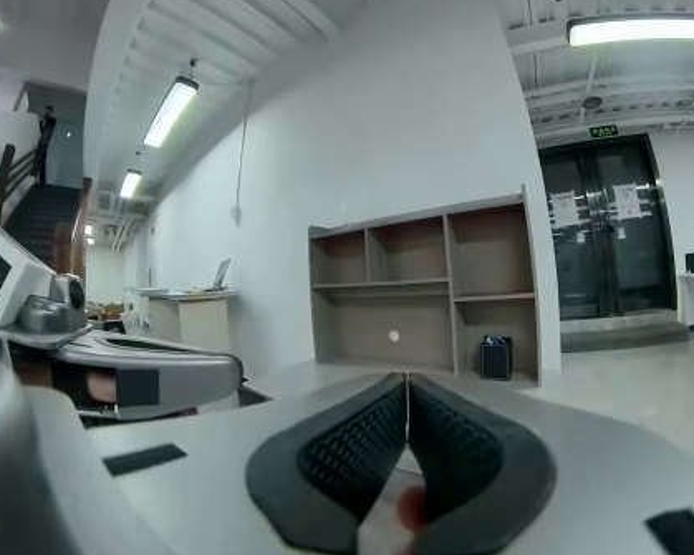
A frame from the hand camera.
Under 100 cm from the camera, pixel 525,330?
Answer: yes
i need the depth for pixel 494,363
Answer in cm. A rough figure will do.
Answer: 67 cm
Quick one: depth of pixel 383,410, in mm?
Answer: 92 mm
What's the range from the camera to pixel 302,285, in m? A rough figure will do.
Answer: 1.36 m
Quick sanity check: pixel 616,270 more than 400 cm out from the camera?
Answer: no
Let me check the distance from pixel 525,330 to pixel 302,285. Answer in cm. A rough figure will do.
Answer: 107 cm
